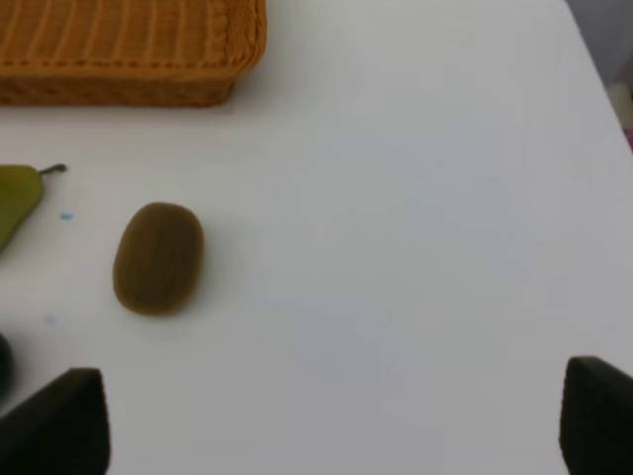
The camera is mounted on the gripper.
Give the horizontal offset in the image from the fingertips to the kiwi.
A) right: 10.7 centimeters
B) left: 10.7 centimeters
B
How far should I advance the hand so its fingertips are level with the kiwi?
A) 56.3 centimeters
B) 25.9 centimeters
B
